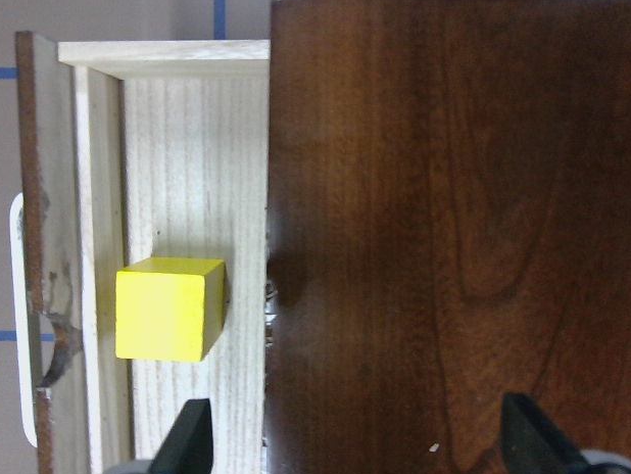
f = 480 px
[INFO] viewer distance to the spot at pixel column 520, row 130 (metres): 0.202
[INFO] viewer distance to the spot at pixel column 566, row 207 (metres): 0.207
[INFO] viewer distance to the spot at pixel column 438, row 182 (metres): 0.207
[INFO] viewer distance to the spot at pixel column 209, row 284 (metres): 0.262
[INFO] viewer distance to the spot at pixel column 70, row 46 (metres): 0.230
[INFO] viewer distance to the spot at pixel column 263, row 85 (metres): 0.279
